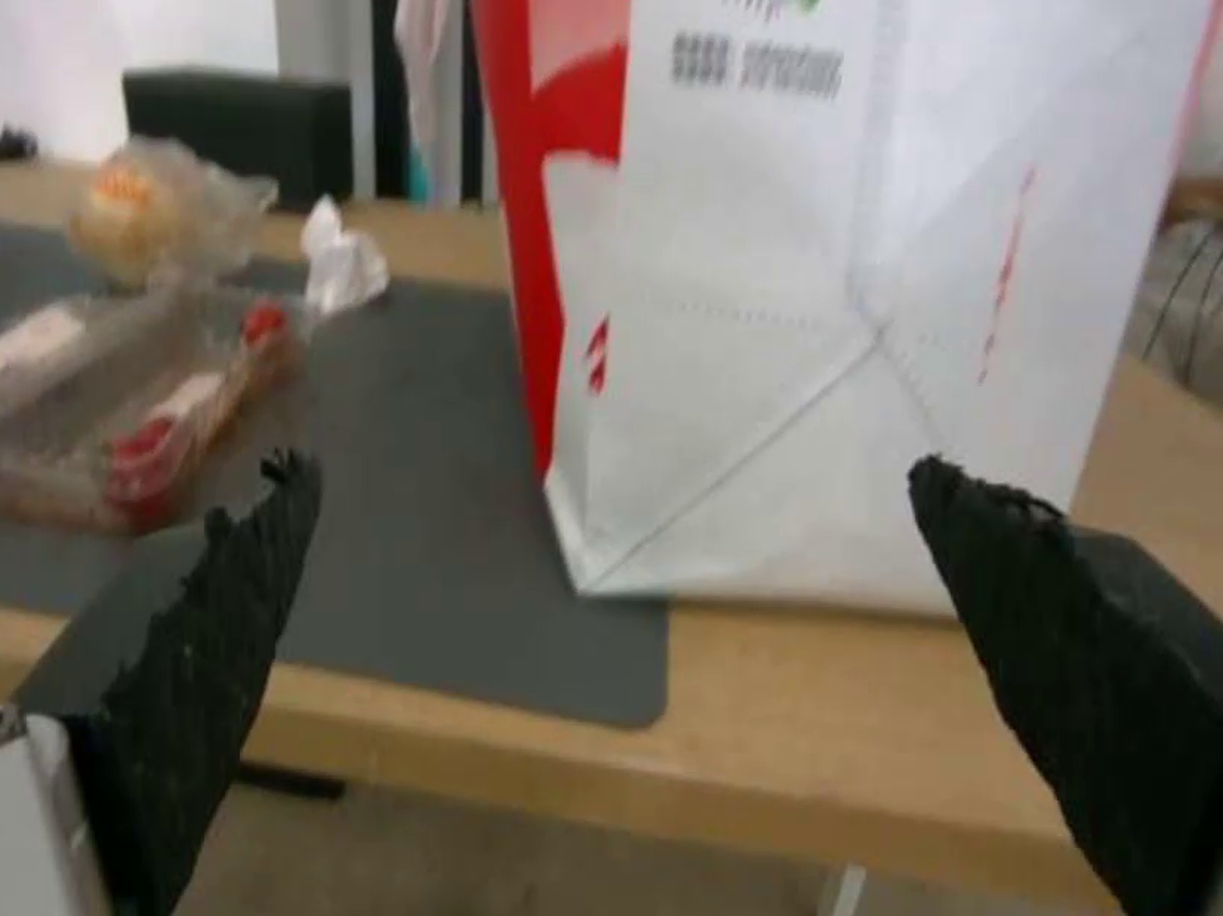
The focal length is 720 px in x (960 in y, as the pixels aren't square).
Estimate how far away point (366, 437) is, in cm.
40.0
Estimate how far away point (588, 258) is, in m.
0.270
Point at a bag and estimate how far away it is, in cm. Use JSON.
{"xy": [871, 244], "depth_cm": 25.4}
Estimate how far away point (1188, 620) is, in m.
0.080
